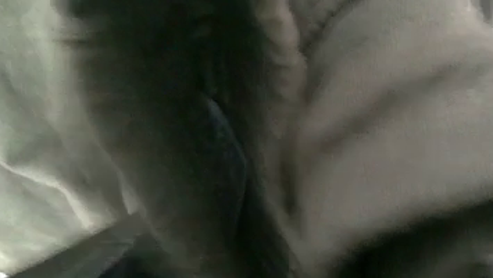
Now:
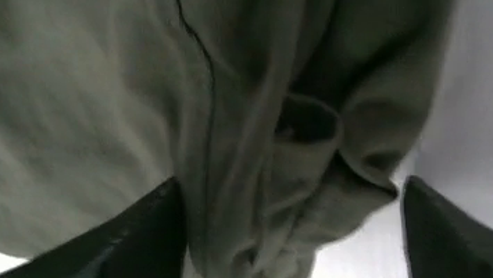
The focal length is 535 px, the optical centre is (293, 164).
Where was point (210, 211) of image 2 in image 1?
moved
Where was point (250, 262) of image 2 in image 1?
moved
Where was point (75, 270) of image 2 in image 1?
on the gripper
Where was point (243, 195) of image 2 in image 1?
moved
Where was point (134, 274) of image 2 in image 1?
on the gripper
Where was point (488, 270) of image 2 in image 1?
on the gripper
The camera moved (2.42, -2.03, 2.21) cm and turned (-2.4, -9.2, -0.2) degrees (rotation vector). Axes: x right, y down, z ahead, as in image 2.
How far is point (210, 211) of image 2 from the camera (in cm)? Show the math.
Same point in image 1: it moved, so can't triangulate
Estimated depth ≈ 13.5 cm
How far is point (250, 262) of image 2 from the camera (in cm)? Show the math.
Same point in image 1: it moved, so can't triangulate
Estimated depth ≈ 14.7 cm
